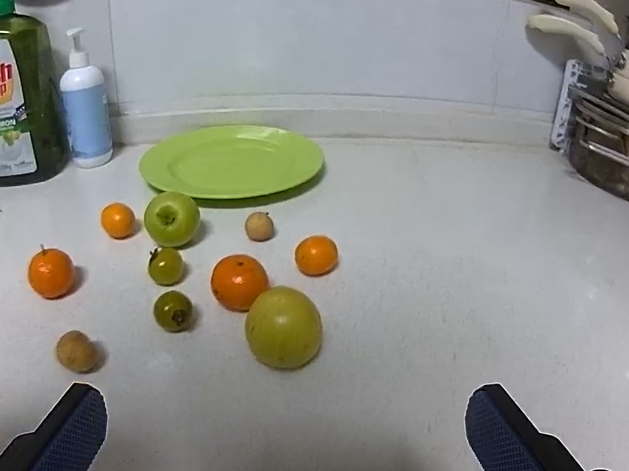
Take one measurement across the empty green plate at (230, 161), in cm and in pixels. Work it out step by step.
Real size ≈ 22.2 cm
Opposite edges: (138, 169), (323, 157)
Size in the image = sqrt((323 - 138)^2 + (169 - 157)^2) = 185 px
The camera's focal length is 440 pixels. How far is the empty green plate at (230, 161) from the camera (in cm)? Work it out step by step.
Distance from the camera = focal length * real size / size in the image = 440 * 22.2 / 185 = 52.8 cm
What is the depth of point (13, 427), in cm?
22.7
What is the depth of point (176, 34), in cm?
54.7
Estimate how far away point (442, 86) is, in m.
0.625
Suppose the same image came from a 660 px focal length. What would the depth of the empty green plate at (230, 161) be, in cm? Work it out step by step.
Distance from the camera = focal length * real size / size in the image = 660 * 22.2 / 185 = 79.2 cm
